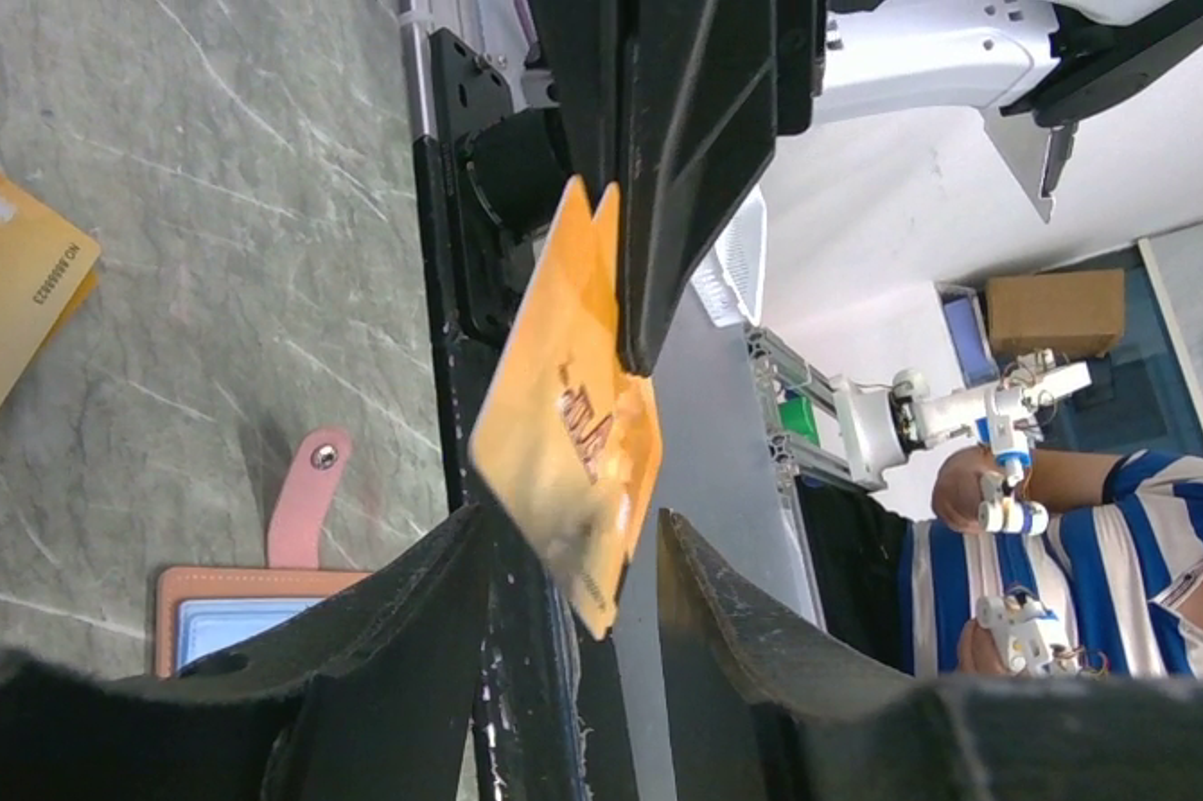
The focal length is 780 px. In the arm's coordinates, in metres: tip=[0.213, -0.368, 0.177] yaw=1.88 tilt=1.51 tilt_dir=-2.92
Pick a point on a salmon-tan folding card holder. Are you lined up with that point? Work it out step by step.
Salmon-tan folding card holder: pixel (221, 604)
Going straight down, the gripper lands at: (571, 524)
Offset right in the image ≈ 0.019 m, ignoring height (the point only appears left of the landing spot because of the viewpoint)
Offset up in the image ≈ 0.021 m, ignoring height (the point only appears below the landing spot because of the viewpoint)
Image right, in the arm's axes = (cos(yaw), sin(yaw)) = (cos(1.88), sin(1.88)) = (-0.304, 0.953)
Image up, in the arm's axes = (-sin(yaw), cos(yaw)) = (-0.953, -0.304)
Move = offset right · image right + offset up · image up = 0.019 · (-0.304, 0.953) + 0.021 · (-0.953, -0.304) = (-0.026, 0.012) m
Target = tip + move = (0.213, -0.368) + (-0.026, 0.012) = (0.187, -0.356) m
Length of the move = √((-0.026)² + 0.012²) = 0.029 m
Lined up (within 0.02 m)? 0.029 ≥ 0.02, so no
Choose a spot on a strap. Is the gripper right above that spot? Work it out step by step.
Strap: pixel (322, 455)
Going straight down, the gripper lands at: (571, 524)
Offset right in the image ≈ 0.033 m, ignoring height (the point only appears left of the landing spot because of the viewpoint)
Offset up in the image ≈ 0.079 m
Image right, in the arm's axes = (cos(yaw), sin(yaw)) = (cos(1.88), sin(1.88)) = (-0.304, 0.953)
Image up, in the arm's axes = (-sin(yaw), cos(yaw)) = (-0.953, -0.304)
Move = offset right · image right + offset up · image up = 0.033 · (-0.304, 0.953) + 0.079 · (-0.953, -0.304) = (-0.085, 0.007) m
Target = tip + move = (0.213, -0.368) + (-0.085, 0.007) = (0.128, -0.361) m
Length of the move = √((-0.085)² + 0.007²) = 0.085 m
Lined up (within 0.02 m)? 0.085 ≥ 0.02, so no
